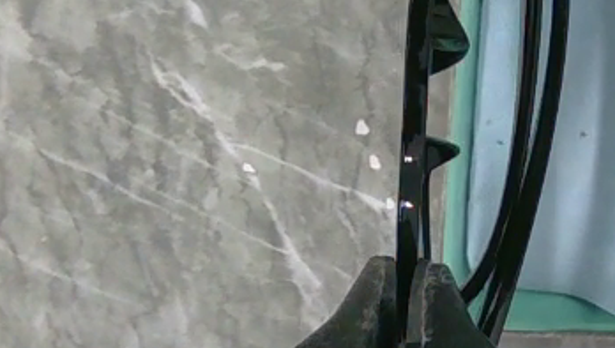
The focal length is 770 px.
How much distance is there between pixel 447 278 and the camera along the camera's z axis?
0.128m

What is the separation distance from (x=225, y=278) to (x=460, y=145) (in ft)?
0.273

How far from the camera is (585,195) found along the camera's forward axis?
0.695 ft

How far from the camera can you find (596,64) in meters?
0.208

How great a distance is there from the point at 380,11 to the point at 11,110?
11.0 cm

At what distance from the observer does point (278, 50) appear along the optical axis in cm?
22.2

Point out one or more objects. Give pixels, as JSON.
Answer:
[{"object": "black sunglasses", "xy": [419, 32]}]

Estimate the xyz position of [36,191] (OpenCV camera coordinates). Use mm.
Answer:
(-78, 5, 243)

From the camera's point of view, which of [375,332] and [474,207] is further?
[474,207]

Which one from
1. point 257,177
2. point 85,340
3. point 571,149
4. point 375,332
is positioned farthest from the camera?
point 85,340

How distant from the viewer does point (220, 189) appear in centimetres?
23.5

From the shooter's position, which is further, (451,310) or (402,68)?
(402,68)

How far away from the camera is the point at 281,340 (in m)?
0.244

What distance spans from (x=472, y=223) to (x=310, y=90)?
6.1 centimetres

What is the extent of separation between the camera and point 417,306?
0.375 ft

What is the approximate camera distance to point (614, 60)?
0.673 ft

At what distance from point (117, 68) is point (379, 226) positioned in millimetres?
87

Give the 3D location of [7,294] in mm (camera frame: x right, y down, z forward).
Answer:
(-90, 37, 253)
